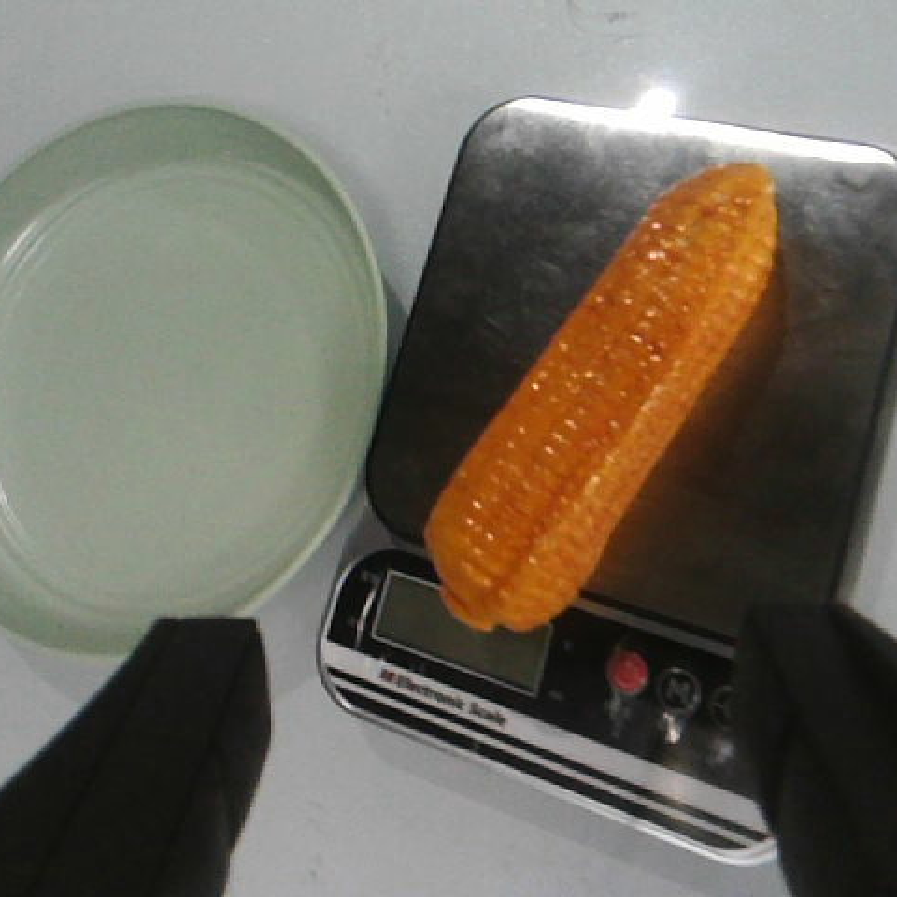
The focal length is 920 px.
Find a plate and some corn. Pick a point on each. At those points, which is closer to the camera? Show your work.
Plate: at (144, 363), depth: about 34.7 cm
Corn: at (524, 522), depth: about 22.3 cm
Compare the depths: 22.3 < 34.7
Closer to the camera: corn
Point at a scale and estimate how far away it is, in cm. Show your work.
Location: (606, 705)
Edges: (536, 784), (710, 124)
Span in the image = sqrt((710 - 536)^2 + (784 - 124)^2) = 683 px
Real span: about 19.6 cm
Depth = focal length * real span / span in the image = 920 * 19.6 / 683 = 26.4 cm
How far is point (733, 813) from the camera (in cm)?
24.7
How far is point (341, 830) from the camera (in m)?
0.303
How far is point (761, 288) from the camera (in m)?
0.235
